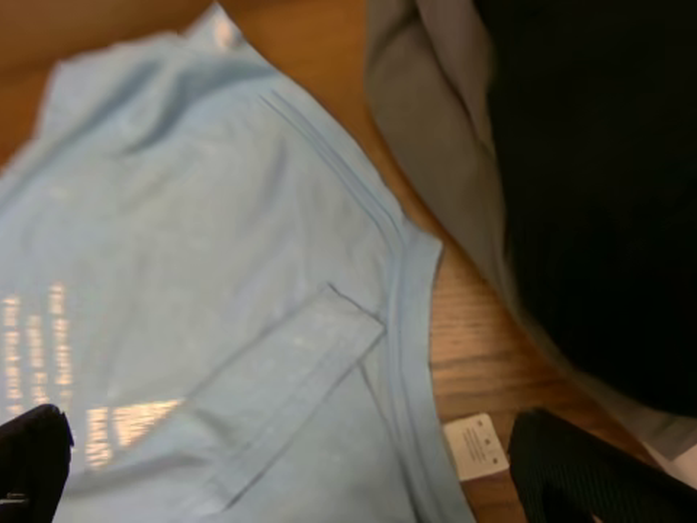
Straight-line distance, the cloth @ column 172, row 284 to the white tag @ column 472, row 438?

19.2 centimetres.

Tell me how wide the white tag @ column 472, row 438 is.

2.3 centimetres.

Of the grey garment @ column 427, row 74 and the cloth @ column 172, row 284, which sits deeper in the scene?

The cloth.

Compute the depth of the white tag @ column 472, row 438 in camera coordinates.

22.8 centimetres.

